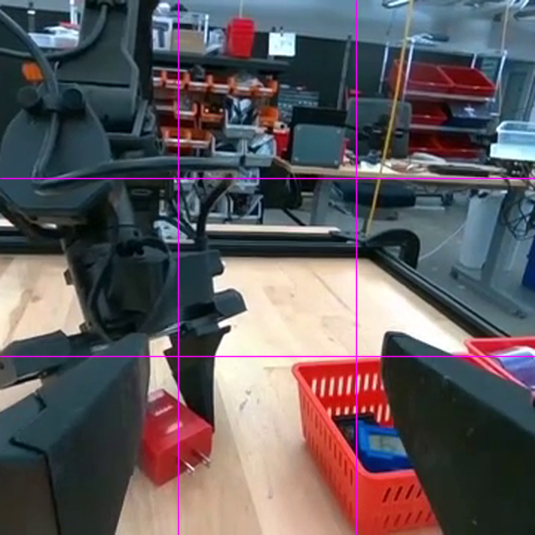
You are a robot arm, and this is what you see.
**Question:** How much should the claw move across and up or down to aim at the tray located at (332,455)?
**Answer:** 6.2 cm right / 16.3 cm down

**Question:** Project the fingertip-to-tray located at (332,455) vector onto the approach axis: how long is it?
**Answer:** about 14.9 cm

